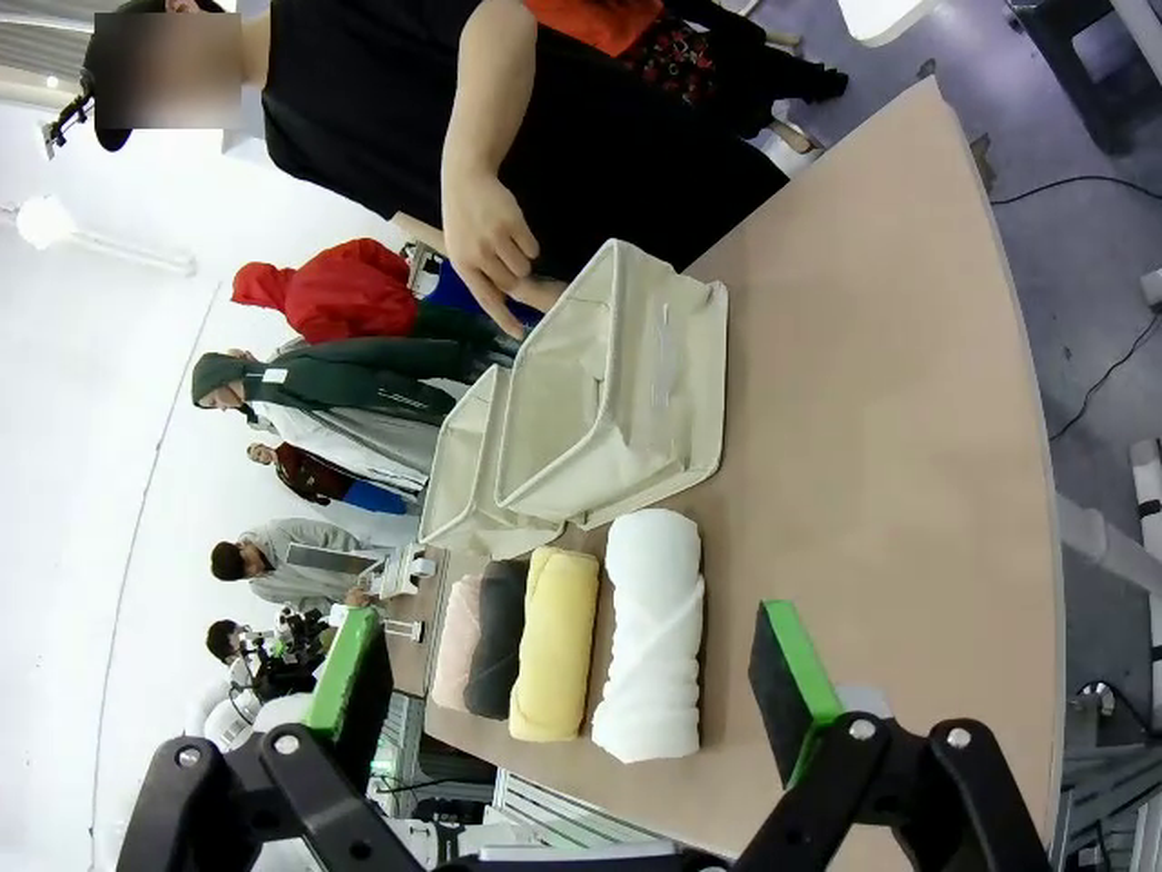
Between the yellow towel @ (x=547, y=707) and the white towel @ (x=647, y=713), the one more in the foreground is the white towel.
Taking depth into account, the white towel @ (x=647, y=713) and the yellow towel @ (x=547, y=707) are 20.1 centimeters apart.
The real-world width of the white towel @ (x=647, y=713) is close to 6.9 centimeters.
The real-world length of the yellow towel @ (x=547, y=707) comes to approximately 20.4 centimeters.
